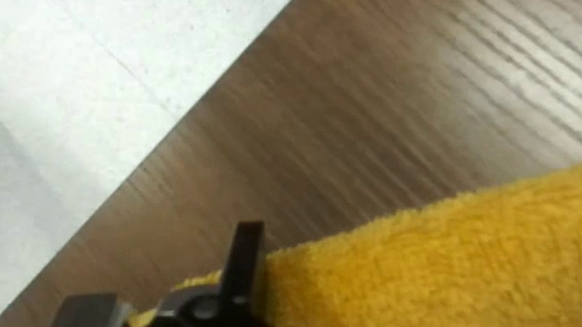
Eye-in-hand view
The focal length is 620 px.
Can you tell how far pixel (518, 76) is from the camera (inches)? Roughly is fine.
Estimated at 6 inches.
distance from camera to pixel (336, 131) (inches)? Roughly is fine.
Maybe 7 inches.
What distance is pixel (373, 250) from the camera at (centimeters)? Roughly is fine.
Somewhere near 14 centimeters.
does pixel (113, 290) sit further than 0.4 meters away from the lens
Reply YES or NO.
NO
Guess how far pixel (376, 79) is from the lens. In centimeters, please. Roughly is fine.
Approximately 17 centimeters.
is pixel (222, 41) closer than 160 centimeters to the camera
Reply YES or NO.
YES
